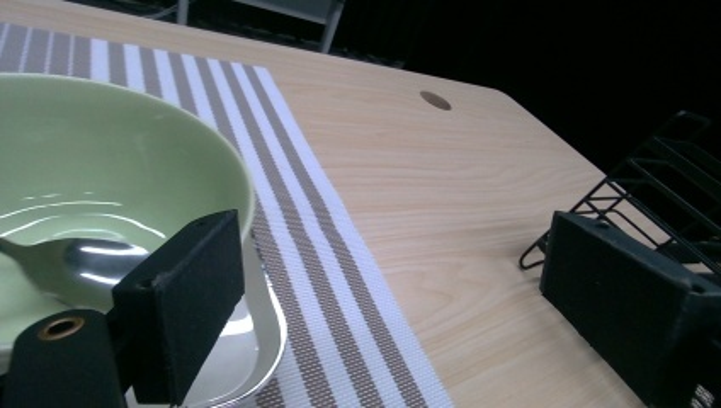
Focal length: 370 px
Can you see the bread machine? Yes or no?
No.
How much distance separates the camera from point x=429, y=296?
9.4 inches.
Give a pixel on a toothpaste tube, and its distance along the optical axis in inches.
I can't spot any toothpaste tube.
